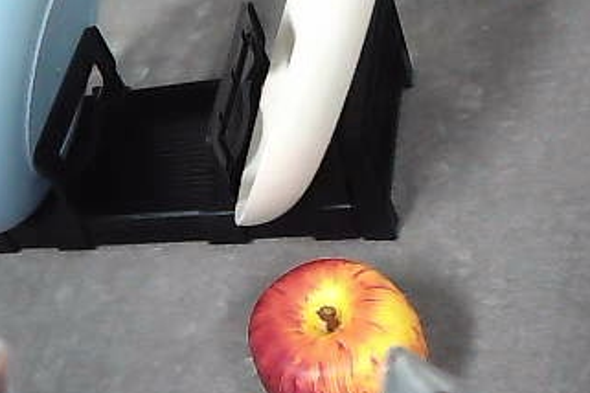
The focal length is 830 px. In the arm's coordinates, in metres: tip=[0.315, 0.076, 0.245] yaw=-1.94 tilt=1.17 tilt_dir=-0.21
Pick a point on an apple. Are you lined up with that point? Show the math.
Apple: pixel (324, 325)
Where the gripper would land if it went straight down: below the image
Offset right in the image ≈ -0.003 m
Offset up in the image ≈ 0.122 m
Image right, in the arm's axes = (cos(yaw), sin(yaw)) = (cos(-1.94), sin(-1.94)) = (-0.361, -0.933)
Image up, in the arm's axes = (-sin(yaw), cos(yaw)) = (0.933, -0.361)
Move = offset right * image right + offset up * image up = -0.003 * (-0.361, -0.933) + 0.122 * (0.933, -0.361) = (0.115, -0.041) m
New position = tip + move = (0.315, 0.076) + (0.115, -0.041) = (0.430, 0.035) m
Length of the move = sqrt(0.115^2 + (-0.041)^2) = 0.122 m
Lined up (within 0.02 m)? 0.122 >= 0.02, so no
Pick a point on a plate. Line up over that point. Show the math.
Plate: pixel (26, 2)
Where the gripper would land if it went straight down: below the image
Offset right in the image ≈ -0.104 m
Offset up in the image ≈ 0.252 m
Image right, in the arm's axes = (cos(yaw), sin(yaw)) = (cos(-1.94), sin(-1.94)) = (-0.361, -0.933)
Image up, in the arm's axes = (-sin(yaw), cos(yaw)) = (0.933, -0.361)
Move = offset right * image right + offset up * image up = -0.104 * (-0.361, -0.933) + 0.252 * (0.933, -0.361) = (0.273, 0.006) m
New position = tip + move = (0.315, 0.076) + (0.273, 0.006) = (0.588, 0.082) m
Length of the move = sqrt(0.273^2 + 0.006^2) = 0.273 m
Lined up to begin with (within 0.02 m)? 0.273 >= 0.02, so no
